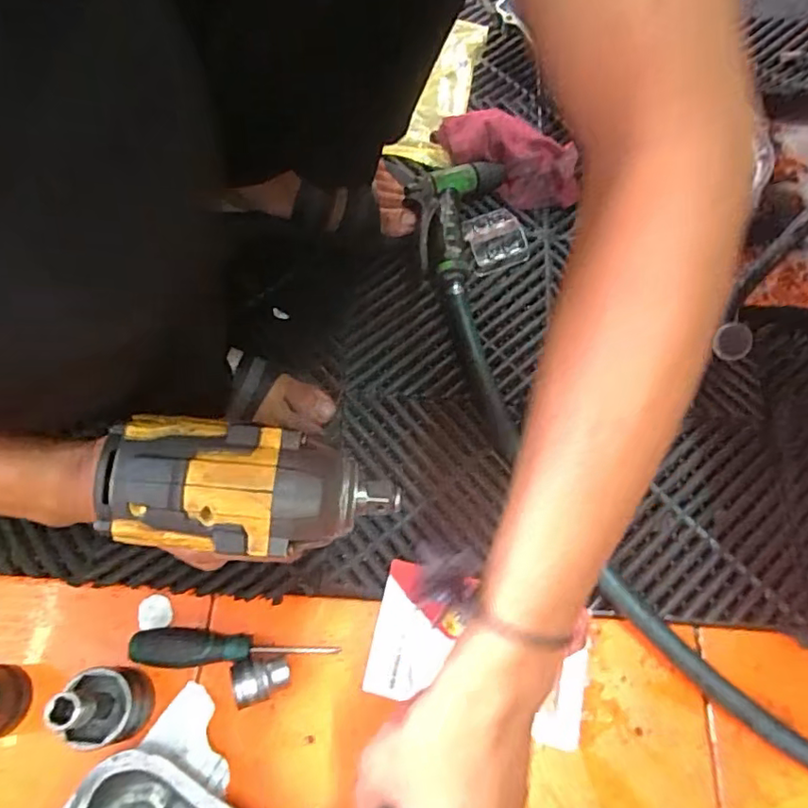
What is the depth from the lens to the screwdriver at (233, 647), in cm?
45.3
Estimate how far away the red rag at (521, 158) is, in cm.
64.8
